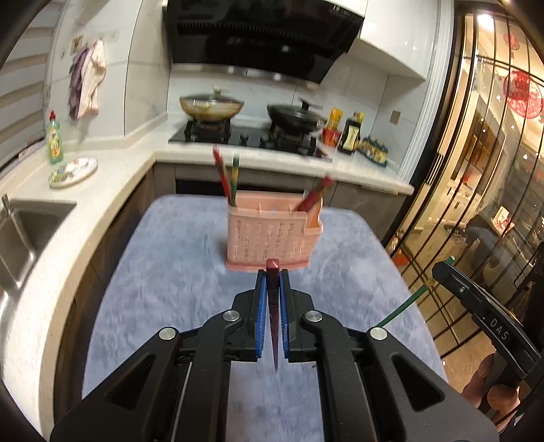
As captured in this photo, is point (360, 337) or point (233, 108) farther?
point (233, 108)

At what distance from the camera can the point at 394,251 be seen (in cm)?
118.3

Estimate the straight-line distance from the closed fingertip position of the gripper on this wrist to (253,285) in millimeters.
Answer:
281

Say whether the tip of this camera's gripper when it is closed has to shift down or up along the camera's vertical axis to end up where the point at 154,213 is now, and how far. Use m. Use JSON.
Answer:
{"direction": "up", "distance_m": 0.054}

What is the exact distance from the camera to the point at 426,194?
1014mm

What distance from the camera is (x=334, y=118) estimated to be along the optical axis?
123.5cm

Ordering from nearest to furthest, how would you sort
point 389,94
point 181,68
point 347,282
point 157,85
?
1. point 347,282
2. point 157,85
3. point 181,68
4. point 389,94

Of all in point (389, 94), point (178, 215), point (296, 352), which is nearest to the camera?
point (296, 352)

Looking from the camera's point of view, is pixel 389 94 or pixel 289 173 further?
pixel 389 94

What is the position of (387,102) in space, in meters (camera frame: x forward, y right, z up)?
(1.156, 0.819, 0.844)

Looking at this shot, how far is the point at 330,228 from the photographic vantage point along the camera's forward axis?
0.596 m

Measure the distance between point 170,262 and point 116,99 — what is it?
66.1 centimetres

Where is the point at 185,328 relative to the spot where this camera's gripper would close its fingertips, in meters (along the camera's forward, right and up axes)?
(0.160, -0.144, -0.144)

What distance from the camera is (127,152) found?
62.6cm

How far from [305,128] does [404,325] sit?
0.898 meters

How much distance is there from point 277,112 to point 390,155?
0.808m

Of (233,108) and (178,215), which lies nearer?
(178,215)

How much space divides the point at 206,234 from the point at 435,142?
1258mm

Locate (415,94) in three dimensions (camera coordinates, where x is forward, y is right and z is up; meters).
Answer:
(0.884, 0.883, 0.780)

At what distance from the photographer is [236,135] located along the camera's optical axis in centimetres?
98.3

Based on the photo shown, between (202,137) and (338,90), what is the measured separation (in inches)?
37.61

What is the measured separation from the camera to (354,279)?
1.466ft

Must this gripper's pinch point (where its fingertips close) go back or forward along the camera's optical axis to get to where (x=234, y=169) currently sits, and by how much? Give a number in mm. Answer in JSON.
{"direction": "forward", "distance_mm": 161}

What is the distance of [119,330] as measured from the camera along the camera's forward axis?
0.245 meters

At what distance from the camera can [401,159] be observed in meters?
1.082

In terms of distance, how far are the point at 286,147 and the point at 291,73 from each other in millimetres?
501

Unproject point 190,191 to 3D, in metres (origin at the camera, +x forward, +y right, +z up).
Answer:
(0.828, -0.345, 0.123)
